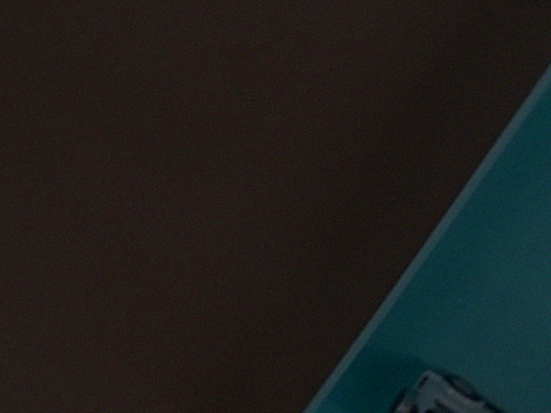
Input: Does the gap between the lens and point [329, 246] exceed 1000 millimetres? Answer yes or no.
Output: no
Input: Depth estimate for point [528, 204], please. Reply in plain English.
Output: Around 444 millimetres.
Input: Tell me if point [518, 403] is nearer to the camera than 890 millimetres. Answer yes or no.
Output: yes
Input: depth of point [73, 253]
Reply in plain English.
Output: Approximately 514 millimetres.
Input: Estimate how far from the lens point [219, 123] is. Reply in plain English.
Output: Looks like 476 millimetres.
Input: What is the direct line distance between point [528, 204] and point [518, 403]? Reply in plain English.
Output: 117 millimetres
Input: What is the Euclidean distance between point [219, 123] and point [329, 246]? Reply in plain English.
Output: Approximately 95 millimetres.
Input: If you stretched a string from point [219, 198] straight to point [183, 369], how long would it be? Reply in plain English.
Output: It's about 113 millimetres.
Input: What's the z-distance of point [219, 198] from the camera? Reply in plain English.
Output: I'd say 484 millimetres.
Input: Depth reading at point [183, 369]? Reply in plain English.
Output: 511 millimetres.
